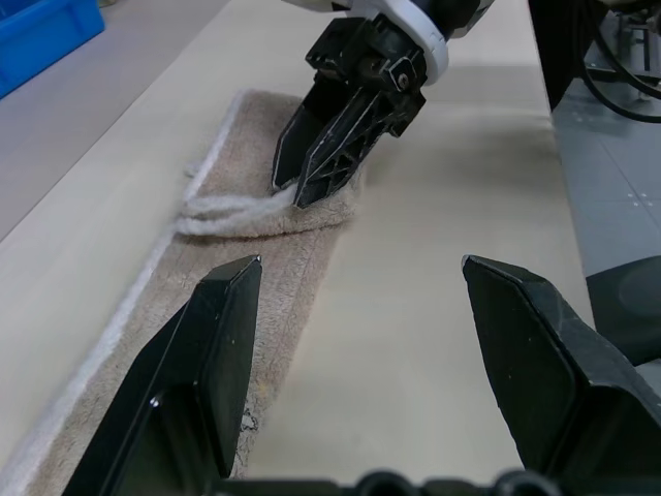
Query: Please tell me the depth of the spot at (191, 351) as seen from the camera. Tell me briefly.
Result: Looking through the camera, the spot at (191, 351) is about 6.4 cm away.
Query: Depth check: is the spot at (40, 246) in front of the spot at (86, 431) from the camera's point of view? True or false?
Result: False
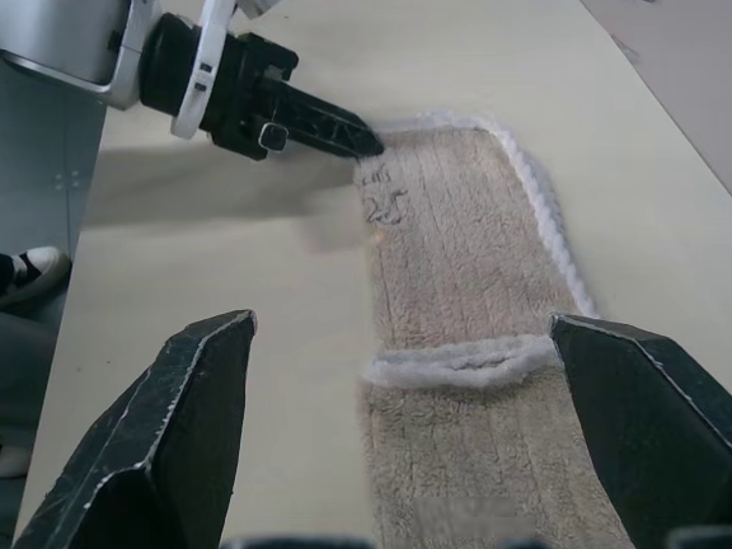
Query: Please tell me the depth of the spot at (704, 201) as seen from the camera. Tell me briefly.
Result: Looking through the camera, the spot at (704, 201) is about 29.3 cm away.
